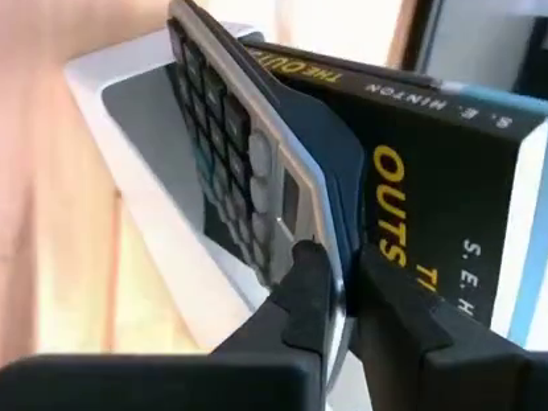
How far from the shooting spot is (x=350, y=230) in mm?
101

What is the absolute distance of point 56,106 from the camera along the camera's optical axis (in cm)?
23.2

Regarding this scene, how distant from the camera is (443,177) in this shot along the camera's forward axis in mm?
110

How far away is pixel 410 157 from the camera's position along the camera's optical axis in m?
0.116

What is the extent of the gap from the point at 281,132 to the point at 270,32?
204 millimetres

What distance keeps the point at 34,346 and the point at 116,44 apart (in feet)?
0.625

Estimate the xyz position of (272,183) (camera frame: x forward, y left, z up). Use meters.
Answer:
(0.119, 0.000, 0.006)

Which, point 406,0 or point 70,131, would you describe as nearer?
point 70,131

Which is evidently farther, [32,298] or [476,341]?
[32,298]

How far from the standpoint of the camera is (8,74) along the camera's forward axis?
0.704ft

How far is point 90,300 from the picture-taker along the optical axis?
0.289 meters

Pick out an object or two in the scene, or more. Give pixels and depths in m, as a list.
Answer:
- calculator (235,156): 0.136 m

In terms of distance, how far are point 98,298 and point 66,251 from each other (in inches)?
1.67

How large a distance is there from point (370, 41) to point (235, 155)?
0.256 meters

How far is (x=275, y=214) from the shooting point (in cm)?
12.3

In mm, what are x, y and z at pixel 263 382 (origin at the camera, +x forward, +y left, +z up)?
(34, 1, -14)

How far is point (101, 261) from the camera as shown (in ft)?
0.926

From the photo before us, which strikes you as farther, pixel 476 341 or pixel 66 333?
pixel 66 333
